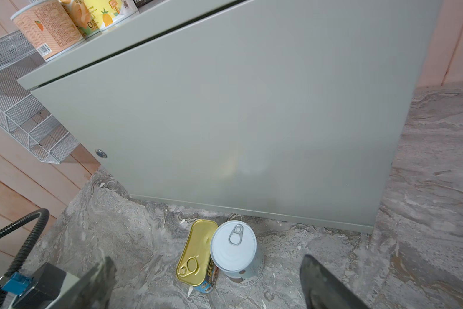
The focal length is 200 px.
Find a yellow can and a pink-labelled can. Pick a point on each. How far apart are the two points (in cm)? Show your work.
Yellow can: pixel (108, 0), depth ≈ 30.6 cm
Pink-labelled can: pixel (43, 21), depth ≈ 29.3 cm
Gap across the image ≈ 9.8 cm
Depth gap = 30.6 - 29.3 = 1.3 cm
Straight-line distance = sqrt(gap across the image^2 + depth gap^2) = sqrt(9.8^2 + 1.3^2) = 9.9 cm
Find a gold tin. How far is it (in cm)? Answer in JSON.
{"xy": [196, 269], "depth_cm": 31.5}
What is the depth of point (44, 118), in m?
0.628
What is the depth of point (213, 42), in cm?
18.4
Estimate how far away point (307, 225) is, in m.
0.341
